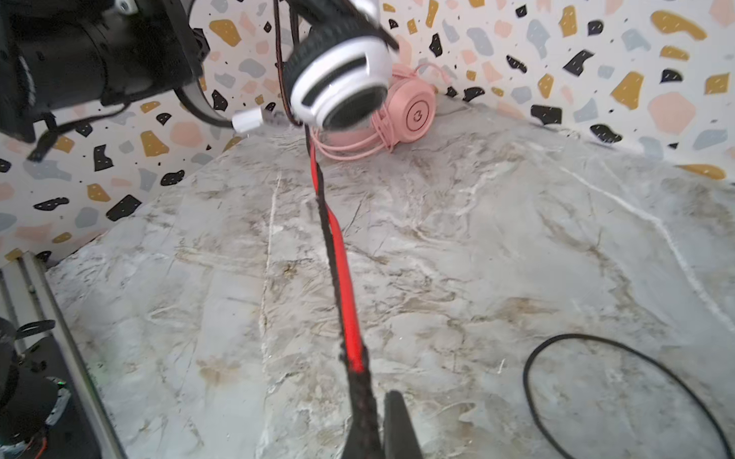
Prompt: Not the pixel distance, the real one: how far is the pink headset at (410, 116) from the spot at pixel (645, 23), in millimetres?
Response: Close to 341 mm.

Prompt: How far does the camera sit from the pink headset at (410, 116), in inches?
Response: It's 22.3 in away.

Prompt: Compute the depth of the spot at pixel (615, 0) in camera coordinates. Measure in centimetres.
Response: Around 44.3 cm.

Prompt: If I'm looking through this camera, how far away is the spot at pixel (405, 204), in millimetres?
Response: 525 mm.

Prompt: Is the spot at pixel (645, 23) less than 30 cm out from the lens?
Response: no

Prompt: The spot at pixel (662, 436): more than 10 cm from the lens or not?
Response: yes

